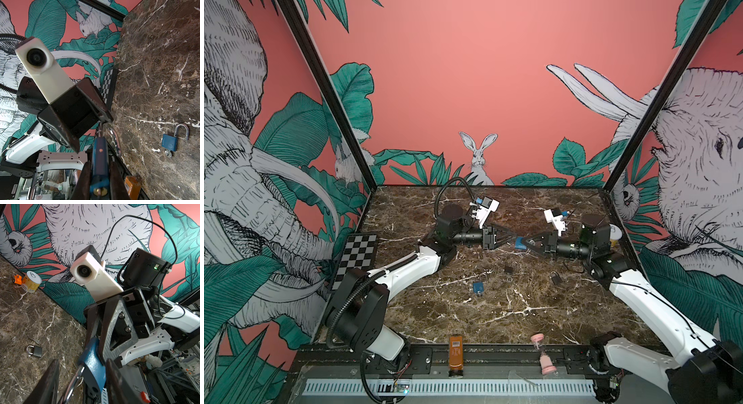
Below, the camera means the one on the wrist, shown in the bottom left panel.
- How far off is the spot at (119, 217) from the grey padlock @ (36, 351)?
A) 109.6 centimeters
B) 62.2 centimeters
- B
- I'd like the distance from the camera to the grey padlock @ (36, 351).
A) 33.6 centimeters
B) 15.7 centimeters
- A
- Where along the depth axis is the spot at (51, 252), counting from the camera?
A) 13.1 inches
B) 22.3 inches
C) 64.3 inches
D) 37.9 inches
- B
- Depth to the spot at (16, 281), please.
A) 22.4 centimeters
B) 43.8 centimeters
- B
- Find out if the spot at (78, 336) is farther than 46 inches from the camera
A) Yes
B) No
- B
